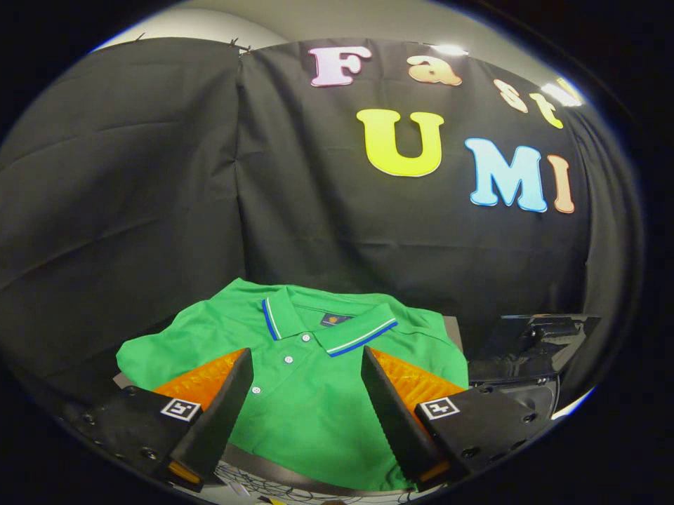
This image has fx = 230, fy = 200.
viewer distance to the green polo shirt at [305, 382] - 19.4 centimeters
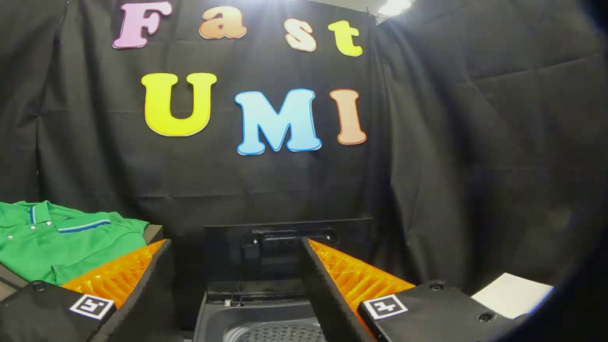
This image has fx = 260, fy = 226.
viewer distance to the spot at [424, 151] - 103.8 centimeters
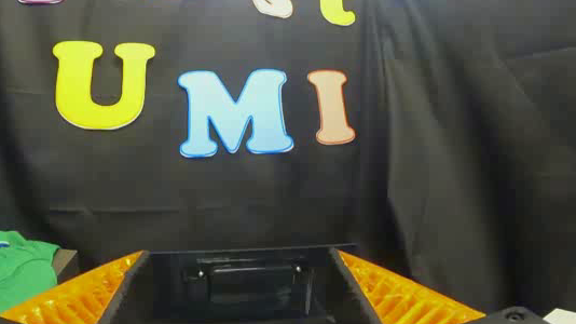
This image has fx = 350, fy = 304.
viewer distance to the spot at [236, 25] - 109.4 centimeters
